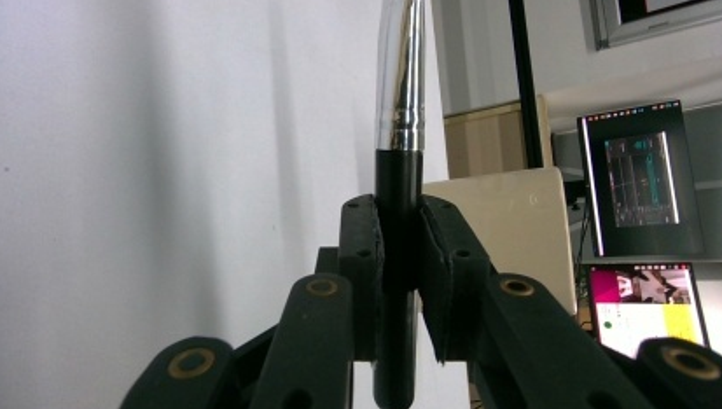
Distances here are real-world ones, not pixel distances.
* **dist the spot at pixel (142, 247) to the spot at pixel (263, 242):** 5 cm
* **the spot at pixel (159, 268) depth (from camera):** 11 cm
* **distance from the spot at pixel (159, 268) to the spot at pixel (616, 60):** 150 cm
